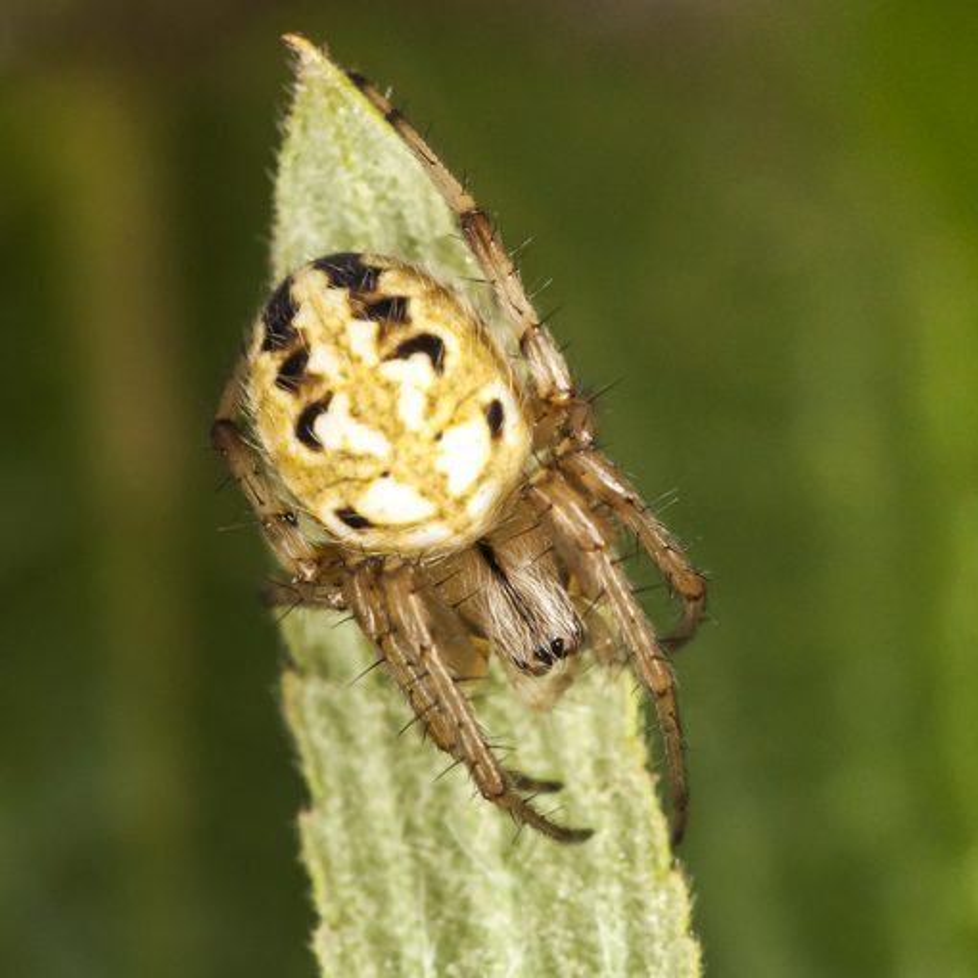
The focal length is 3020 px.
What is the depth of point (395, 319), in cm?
5.5
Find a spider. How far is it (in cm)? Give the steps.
Location: (447, 489)
Edges: (286, 41), (677, 840)
Apparent size = √((677 - 286)² + (840 - 41)²) = 890 px
Actual size ≈ 1.7 cm
Depth = focal length × actual size / apparent size = 3020 × 1.7 / 890 = 5.8 cm
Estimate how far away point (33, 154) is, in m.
0.06
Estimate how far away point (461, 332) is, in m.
0.06
